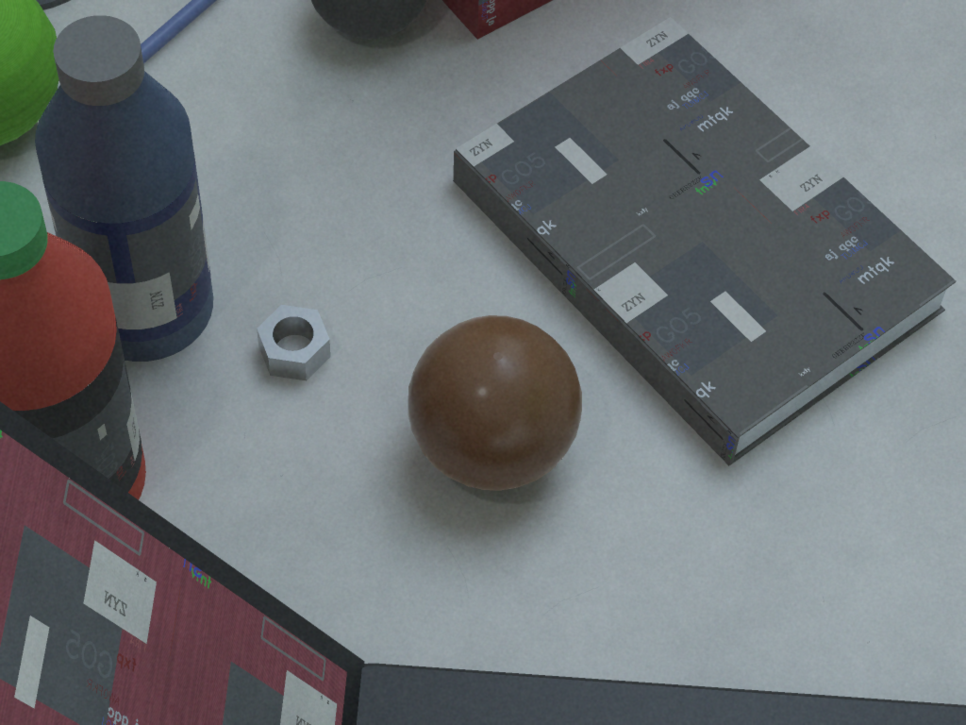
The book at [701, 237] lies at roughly 0.881 m from the camera.
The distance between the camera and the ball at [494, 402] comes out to 0.789 m.
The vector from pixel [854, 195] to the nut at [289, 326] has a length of 0.240 m.
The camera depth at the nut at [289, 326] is 0.870 m.
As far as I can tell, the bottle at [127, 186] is 0.772 m from the camera.
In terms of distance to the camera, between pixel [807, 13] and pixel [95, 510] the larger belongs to pixel [807, 13].
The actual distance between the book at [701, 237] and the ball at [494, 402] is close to 0.141 m.
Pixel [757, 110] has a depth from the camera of 0.917 m.
